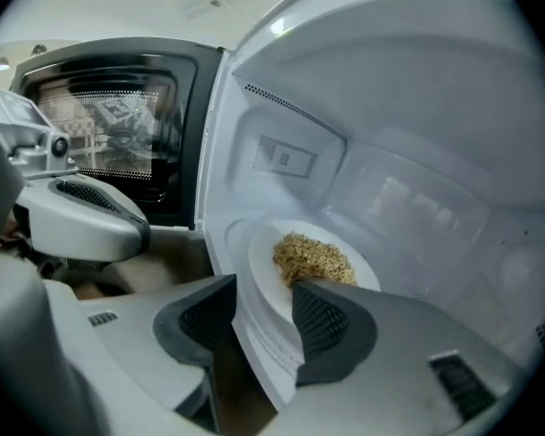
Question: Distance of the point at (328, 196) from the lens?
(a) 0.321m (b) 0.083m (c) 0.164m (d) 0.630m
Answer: a

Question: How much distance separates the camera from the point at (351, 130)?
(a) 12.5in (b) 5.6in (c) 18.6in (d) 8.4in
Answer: d

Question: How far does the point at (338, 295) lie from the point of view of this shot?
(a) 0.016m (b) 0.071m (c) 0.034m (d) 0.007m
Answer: b

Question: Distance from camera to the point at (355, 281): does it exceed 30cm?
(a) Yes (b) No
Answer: b

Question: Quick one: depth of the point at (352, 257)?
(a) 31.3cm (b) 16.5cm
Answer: b

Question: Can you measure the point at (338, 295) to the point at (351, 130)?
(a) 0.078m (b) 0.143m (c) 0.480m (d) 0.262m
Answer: d

